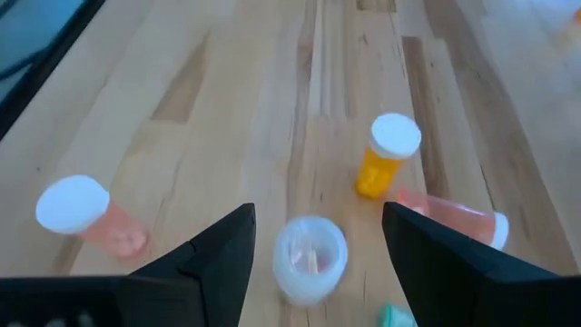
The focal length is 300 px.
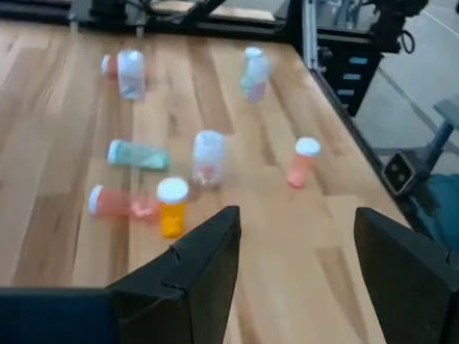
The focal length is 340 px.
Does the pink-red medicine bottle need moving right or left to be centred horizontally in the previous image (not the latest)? right
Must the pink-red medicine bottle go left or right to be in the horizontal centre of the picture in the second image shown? left
